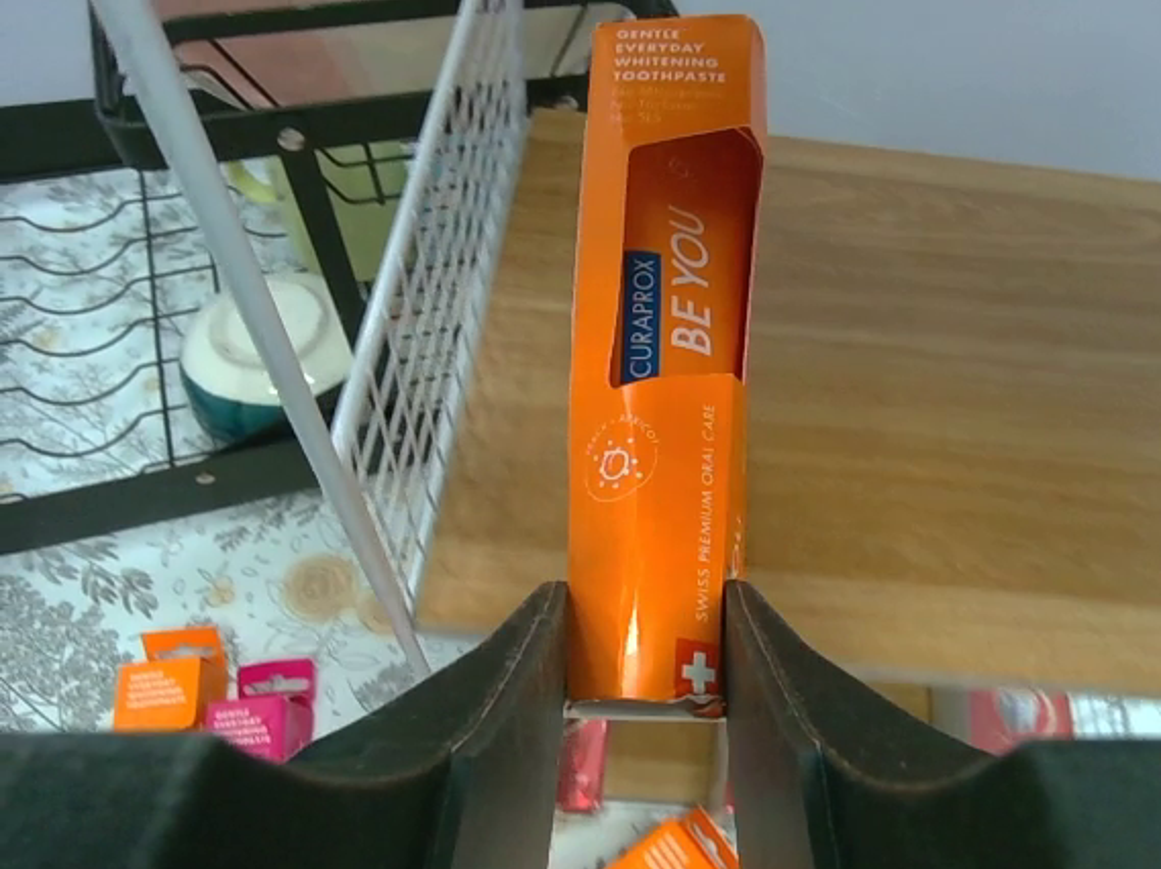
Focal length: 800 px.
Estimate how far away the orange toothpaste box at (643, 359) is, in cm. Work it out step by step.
Actual size: about 3.4 cm
Edge pixels: (571, 356), (745, 364)
Apparent size = sqrt((745 - 571)^2 + (364 - 356)^2) = 174 px
Depth = focal length * actual size / apparent size = 800 * 3.4 / 174 = 15.6 cm
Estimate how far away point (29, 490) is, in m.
0.432
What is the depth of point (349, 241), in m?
0.322
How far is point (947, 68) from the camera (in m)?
0.477
